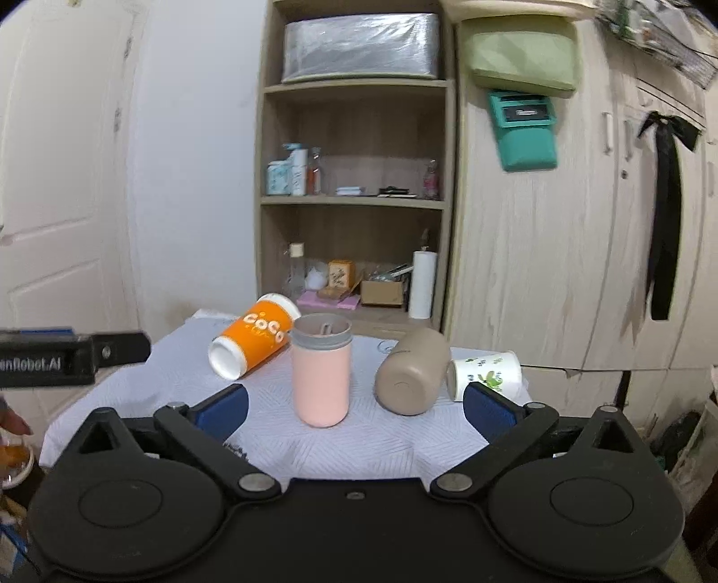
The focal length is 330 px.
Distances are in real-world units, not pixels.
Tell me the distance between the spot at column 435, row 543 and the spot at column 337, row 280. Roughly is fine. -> 100 cm
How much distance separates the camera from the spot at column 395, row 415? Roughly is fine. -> 38 cm
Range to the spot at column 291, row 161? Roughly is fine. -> 83 cm
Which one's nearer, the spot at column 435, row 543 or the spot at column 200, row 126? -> The spot at column 435, row 543
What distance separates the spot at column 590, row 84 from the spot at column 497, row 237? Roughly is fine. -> 48 cm
